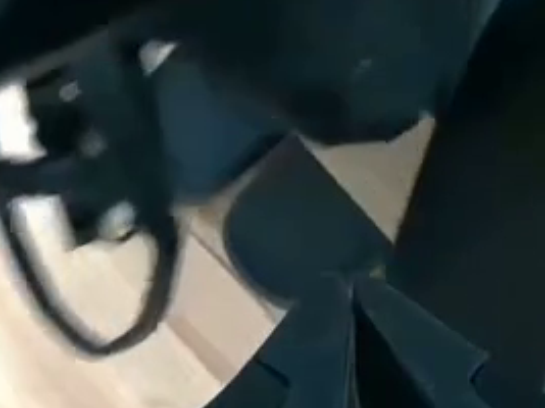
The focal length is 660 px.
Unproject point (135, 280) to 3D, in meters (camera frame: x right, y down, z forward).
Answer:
(-0.076, 0.043, 0.382)

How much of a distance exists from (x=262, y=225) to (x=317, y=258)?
3.4cm

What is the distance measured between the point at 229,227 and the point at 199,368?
0.08 metres

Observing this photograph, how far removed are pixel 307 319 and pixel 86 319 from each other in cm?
31.7

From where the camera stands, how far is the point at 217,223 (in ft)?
1.25

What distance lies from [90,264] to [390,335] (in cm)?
32.8

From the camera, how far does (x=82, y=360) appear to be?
377 millimetres

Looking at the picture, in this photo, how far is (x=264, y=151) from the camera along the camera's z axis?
1.193 ft

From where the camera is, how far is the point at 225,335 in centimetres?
36.7

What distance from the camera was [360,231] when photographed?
341mm

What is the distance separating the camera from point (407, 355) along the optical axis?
0.08m

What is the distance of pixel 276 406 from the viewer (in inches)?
2.60

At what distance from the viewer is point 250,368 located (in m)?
0.07

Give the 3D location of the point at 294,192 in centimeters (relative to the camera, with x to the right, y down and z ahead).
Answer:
(1.2, -0.6, 35.2)

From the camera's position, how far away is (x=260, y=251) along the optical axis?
0.35 meters

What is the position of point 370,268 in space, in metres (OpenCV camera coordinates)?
(0.050, 0.032, 0.339)
